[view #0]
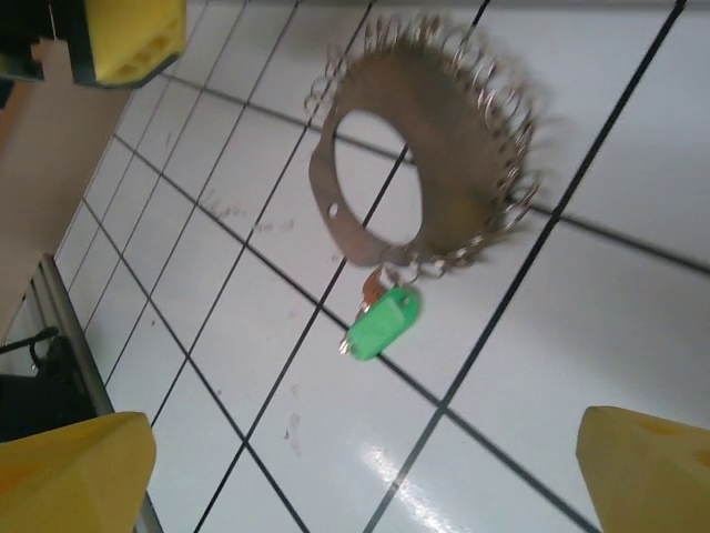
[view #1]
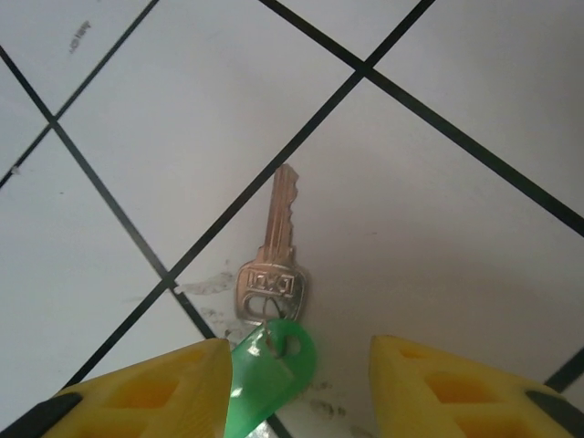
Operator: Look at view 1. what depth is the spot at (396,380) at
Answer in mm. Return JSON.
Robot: {"result_mm": 71}
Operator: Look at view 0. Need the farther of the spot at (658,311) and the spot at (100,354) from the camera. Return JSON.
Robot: {"result": "spot at (100,354)"}
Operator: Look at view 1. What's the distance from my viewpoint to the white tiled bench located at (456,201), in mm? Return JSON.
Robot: {"result_mm": 103}
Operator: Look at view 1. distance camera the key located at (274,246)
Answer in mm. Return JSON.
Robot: {"result_mm": 118}
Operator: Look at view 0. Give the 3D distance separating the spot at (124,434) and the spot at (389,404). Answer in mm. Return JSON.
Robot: {"result_mm": 153}
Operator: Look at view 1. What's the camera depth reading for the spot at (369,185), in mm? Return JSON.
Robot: {"result_mm": 112}
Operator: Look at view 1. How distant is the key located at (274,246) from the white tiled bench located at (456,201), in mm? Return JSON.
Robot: {"result_mm": 57}
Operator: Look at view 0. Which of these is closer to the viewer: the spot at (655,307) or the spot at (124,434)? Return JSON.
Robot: {"result": "spot at (124,434)"}
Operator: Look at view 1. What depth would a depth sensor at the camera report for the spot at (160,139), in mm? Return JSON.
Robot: {"result_mm": 142}
